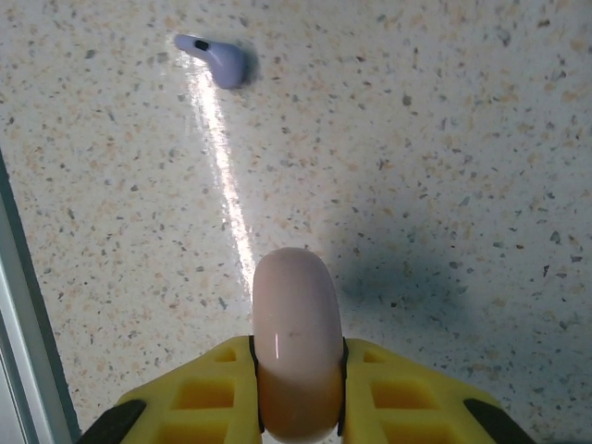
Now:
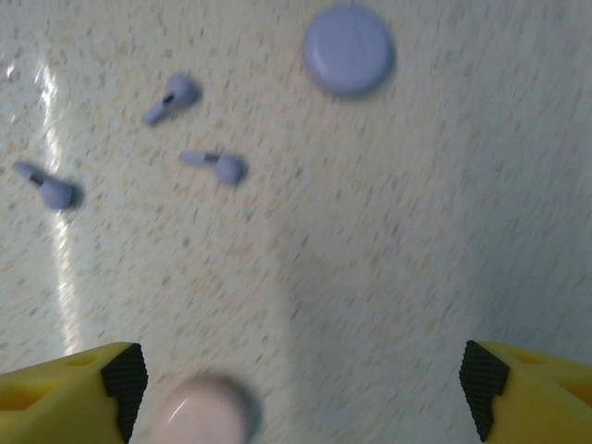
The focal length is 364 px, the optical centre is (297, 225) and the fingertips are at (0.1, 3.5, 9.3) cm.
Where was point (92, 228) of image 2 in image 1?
[275, 104]
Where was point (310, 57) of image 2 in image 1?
out of view
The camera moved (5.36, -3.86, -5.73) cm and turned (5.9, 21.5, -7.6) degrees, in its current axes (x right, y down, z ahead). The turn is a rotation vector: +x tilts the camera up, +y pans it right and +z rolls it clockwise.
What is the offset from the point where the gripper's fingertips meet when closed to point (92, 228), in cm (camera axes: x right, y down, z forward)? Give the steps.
In image 1: (275, 104)
Lens distortion: small
Without the rotation = (275, 104) rotated by (-5.9, -21.5, 7.6) degrees = (147, 124)
Shift in y = 124 - 228 = -104 px
Pixels from centre = 124 - 225 = -101 px
Depth = (focal length * move down - pixels from centre * move ahead) / shift = (364 * (-3.86) - (-101) * (-5.73)) / (-104) = (-1405.04 - 578.73) / (-104) = -1983.77 / (-104) = 19.1 cm
Right of the camera: about -10.9 cm
Down from the camera: about 0.1 cm
Offset = (right, down, depth) - fingertips = (-10.9, 0.1, 19.1) - (0.1, 3.5, 9.3) = (-11.0, -3.4, 9.8) cm
Between the fingers? no
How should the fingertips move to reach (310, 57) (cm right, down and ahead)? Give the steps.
In image 1: out of view, so can't triangulate
Depth: about 19.3 cm
Right of the camera = (x - centre x) * depth / focal length = (310 - 297) * 19.3 / 364 = 0.7 cm
Down from the camera = (y - centre y) * depth / focal length = (57 - 225) * 19.3 / 364 = -8.9 cm
Offset = (right, down, depth) - fingertips = (0.7, -8.9, 19.3) - (0.1, 3.5, 9.3) = (0.6, -12.4, 10.0) cm
Between the fingers? no
